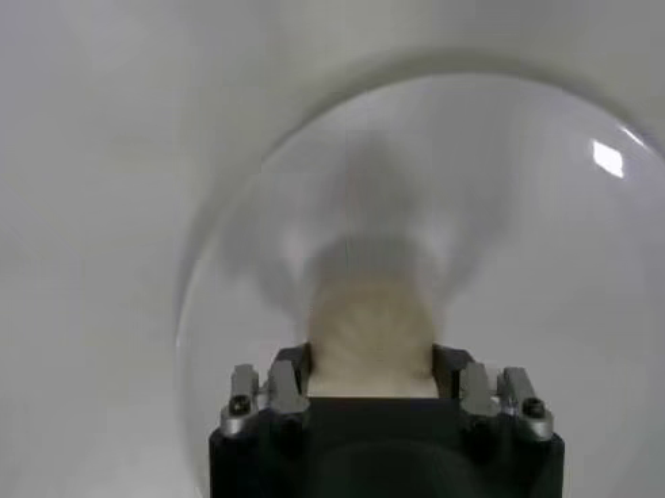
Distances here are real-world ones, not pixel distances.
Going straight from the spot at (171, 27) to the spot at (27, 191) covers 11.7 centimeters.
The spot at (68, 58) has a depth from the camera of 24.4 centimeters.
From the viewpoint of this photo, the spot at (221, 318) is 23.5 centimeters away.
From where the picture was taken, the spot at (446, 259) is about 25.8 centimeters away.
From where the picture was taken, the spot at (27, 191) is about 24.5 centimeters away.
The z-distance from the camera to the spot at (171, 27) is 24.7 centimeters.
The direct distance between the spot at (68, 58) and the spot at (125, 349) works out to 15.9 centimeters.
The spot at (446, 259) and the spot at (245, 211) sit about 11.6 centimeters from each other.
